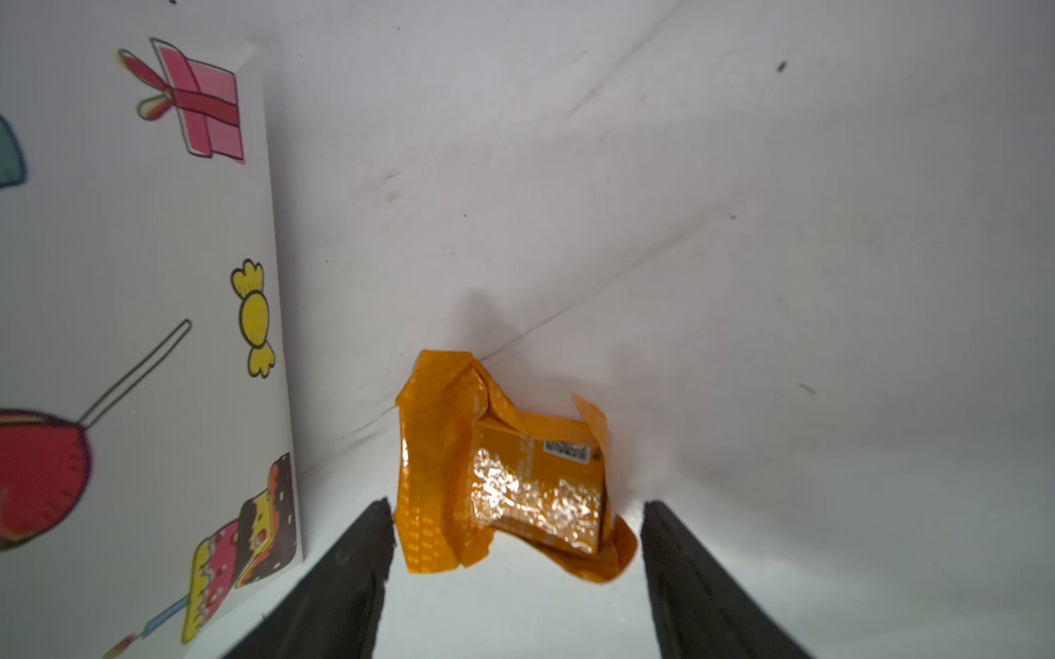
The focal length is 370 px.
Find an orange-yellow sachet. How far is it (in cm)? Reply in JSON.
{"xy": [500, 468], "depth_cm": 11.4}
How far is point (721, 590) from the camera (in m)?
0.064
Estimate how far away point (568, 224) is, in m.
0.116
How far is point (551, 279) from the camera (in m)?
0.119
